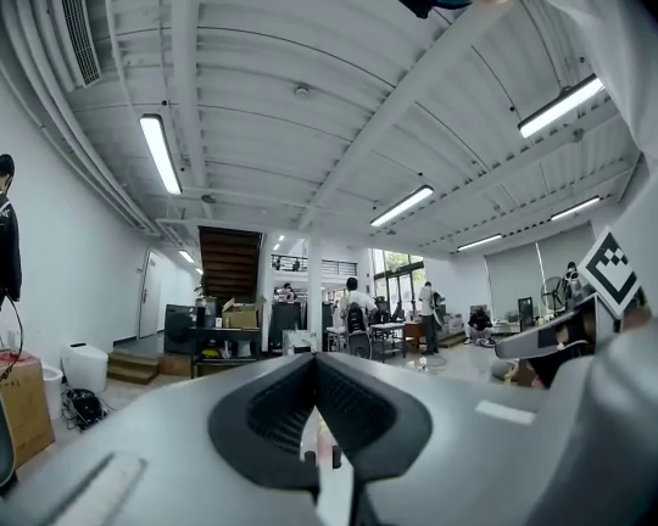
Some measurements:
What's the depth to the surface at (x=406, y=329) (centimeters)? 448.9
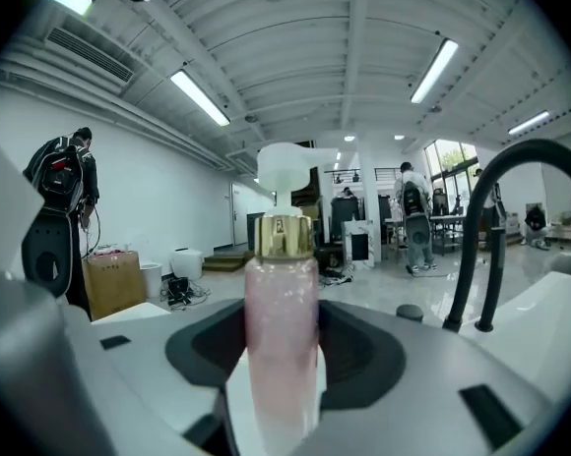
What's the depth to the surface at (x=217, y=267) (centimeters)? 283.6
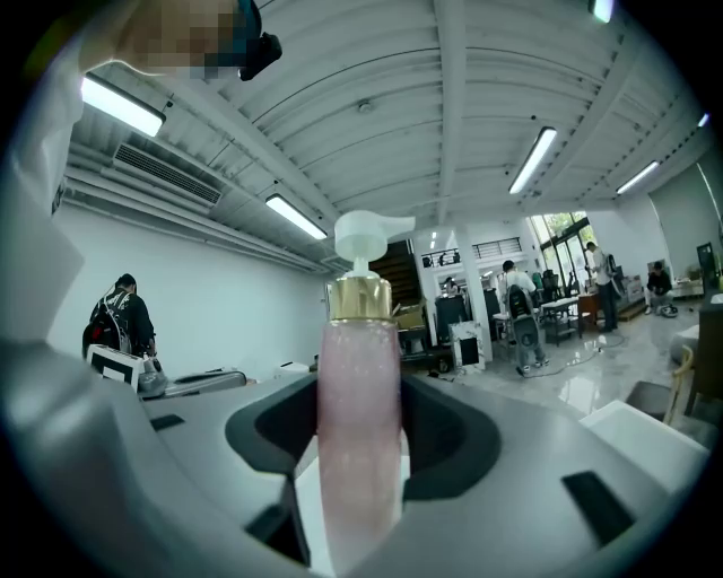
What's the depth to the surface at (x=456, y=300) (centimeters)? 317.2
